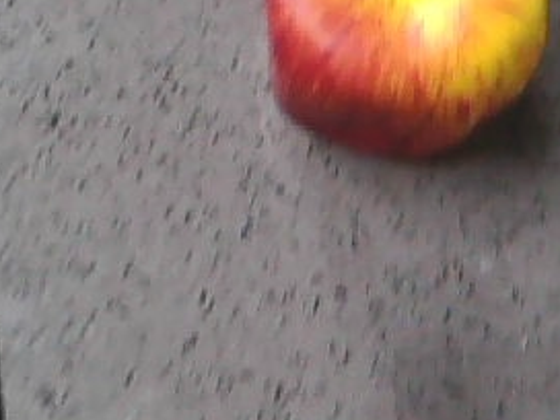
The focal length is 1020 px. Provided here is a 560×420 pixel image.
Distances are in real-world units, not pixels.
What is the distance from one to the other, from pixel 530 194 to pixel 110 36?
0.12m

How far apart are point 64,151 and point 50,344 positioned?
0.156 ft

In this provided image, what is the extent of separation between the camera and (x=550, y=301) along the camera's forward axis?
25.8 centimetres

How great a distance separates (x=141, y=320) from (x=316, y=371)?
1.74 inches

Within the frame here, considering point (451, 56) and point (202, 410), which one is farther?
point (202, 410)

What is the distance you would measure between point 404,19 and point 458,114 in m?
0.02

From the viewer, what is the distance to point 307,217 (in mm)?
260

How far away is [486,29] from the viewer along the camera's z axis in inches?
8.09

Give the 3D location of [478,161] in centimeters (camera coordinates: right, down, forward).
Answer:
(5.2, -1.3, 26.4)

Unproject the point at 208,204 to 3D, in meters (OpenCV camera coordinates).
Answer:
(-0.018, -0.001, 0.260)

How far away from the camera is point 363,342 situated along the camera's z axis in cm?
25.5

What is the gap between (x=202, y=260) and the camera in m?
0.26

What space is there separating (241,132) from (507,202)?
7.1cm

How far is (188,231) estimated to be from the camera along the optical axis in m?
0.26

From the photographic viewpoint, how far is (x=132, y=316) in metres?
0.26

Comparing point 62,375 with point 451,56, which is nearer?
point 451,56

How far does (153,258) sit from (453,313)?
0.250 ft

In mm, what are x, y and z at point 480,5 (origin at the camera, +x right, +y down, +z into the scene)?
(41, -42, 205)

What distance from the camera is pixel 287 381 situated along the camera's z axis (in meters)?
0.25

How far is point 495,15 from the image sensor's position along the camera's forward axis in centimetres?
20.5
